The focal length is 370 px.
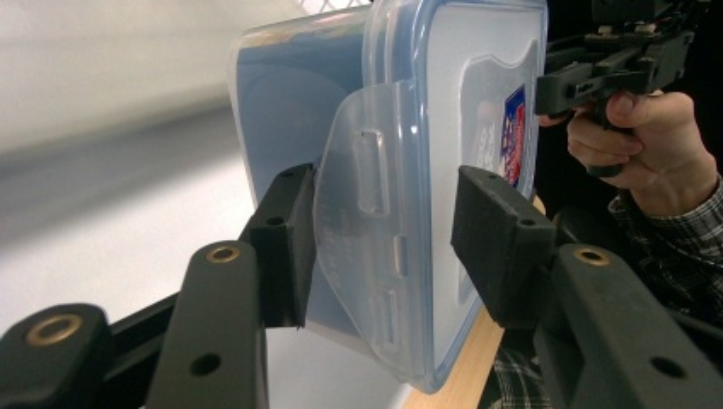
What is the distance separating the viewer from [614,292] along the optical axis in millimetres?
65

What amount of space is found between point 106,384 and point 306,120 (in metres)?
0.097

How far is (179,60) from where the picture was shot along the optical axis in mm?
265

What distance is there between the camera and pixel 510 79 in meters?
0.203

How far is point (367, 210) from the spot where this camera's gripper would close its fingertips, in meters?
0.014

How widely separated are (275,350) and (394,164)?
0.476ft

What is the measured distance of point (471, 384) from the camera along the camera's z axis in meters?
0.286

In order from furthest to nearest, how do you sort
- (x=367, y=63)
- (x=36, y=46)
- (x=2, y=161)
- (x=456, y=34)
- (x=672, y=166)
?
(x=672, y=166) > (x=36, y=46) > (x=2, y=161) > (x=456, y=34) > (x=367, y=63)

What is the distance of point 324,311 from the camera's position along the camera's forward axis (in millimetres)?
167

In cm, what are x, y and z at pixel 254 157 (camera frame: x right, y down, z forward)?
(-4.7, -2.1, 16.3)

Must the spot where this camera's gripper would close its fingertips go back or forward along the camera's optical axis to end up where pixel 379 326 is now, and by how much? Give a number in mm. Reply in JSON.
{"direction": "forward", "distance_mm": 34}

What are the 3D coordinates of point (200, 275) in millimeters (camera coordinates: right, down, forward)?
(-31, 14, 71)

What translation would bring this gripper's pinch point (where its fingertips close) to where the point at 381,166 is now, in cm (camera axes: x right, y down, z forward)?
(-0.4, -1.4, 0.0)

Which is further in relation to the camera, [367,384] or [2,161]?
[367,384]

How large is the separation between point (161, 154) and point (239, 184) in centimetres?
5.1

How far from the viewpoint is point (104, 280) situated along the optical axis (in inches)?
7.03

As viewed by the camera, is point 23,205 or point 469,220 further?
point 23,205

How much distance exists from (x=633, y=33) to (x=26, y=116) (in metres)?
0.364

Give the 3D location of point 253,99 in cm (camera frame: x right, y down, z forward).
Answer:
(-4.3, -4.2, 14.8)

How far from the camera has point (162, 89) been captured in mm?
242

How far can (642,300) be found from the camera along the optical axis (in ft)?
0.205

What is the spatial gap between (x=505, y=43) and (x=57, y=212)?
0.791 feet

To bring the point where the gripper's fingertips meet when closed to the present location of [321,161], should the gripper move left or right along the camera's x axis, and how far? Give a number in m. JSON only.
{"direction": "left", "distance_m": 0.024}

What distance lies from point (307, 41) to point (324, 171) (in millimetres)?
43

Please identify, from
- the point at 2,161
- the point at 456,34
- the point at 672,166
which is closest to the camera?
the point at 456,34

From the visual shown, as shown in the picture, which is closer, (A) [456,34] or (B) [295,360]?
(A) [456,34]

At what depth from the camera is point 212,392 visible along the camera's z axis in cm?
4.8
